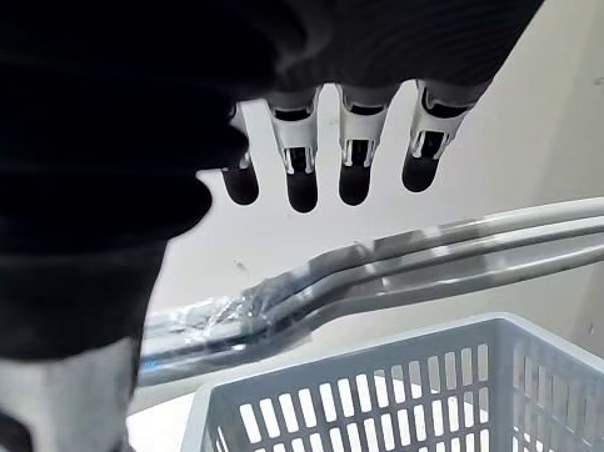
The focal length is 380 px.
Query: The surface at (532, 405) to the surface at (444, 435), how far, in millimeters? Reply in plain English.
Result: The vector from the surface at (532, 405) to the surface at (444, 435) has a length of 81 mm.
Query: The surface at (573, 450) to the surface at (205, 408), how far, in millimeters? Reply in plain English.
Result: The vector from the surface at (573, 450) to the surface at (205, 408) has a length of 287 mm.
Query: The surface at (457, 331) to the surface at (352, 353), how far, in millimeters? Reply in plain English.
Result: The vector from the surface at (457, 331) to the surface at (352, 353) has a length of 100 mm.
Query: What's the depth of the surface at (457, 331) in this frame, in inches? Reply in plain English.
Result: From where the picture was taken, the surface at (457, 331) is about 13 in away.
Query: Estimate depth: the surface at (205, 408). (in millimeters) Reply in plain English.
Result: In this image, the depth of the surface at (205, 408) is roughly 275 mm.
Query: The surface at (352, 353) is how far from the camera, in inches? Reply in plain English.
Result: The distance between the lens and the surface at (352, 353) is 13 in.
